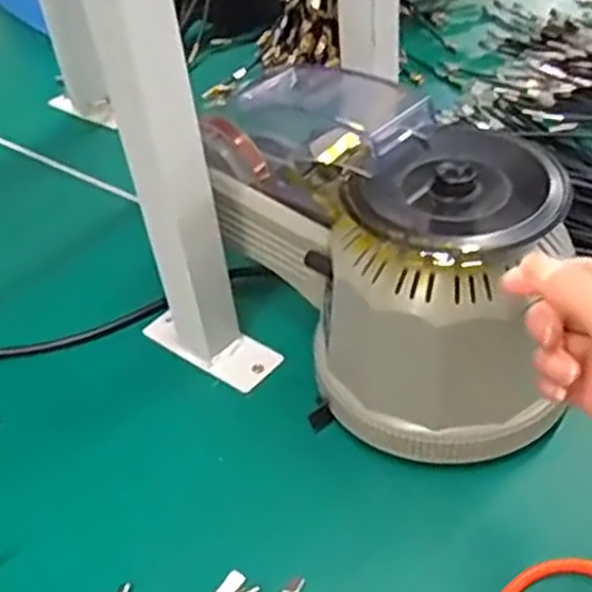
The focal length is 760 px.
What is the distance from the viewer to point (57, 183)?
70.9cm

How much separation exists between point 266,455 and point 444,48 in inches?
22.91

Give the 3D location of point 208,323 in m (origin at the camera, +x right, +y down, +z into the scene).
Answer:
(-0.054, 0.018, 0.485)

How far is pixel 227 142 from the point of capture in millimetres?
511

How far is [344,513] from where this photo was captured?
413mm

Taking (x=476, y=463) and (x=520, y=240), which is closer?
(x=520, y=240)

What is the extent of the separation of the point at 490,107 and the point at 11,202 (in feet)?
1.479

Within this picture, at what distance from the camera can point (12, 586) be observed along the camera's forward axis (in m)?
0.406

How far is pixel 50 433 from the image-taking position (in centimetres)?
47.8

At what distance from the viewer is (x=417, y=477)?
0.421 m

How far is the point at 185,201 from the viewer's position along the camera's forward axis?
43.3 centimetres

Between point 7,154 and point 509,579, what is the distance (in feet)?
1.939

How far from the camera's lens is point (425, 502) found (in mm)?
409

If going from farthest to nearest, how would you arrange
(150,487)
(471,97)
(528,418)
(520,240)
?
(471,97)
(150,487)
(528,418)
(520,240)

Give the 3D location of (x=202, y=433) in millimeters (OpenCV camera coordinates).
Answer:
(-57, 86, 474)

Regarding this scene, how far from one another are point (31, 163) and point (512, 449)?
52.1 cm

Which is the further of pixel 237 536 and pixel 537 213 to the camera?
pixel 237 536

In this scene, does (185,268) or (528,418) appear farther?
(185,268)

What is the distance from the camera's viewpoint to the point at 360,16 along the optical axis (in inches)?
19.98

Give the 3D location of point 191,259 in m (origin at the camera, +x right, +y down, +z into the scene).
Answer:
(-0.059, -0.020, 0.453)

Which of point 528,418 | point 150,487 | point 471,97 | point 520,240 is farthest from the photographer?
point 471,97

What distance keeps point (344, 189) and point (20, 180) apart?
420 millimetres

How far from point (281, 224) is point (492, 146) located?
0.133 meters
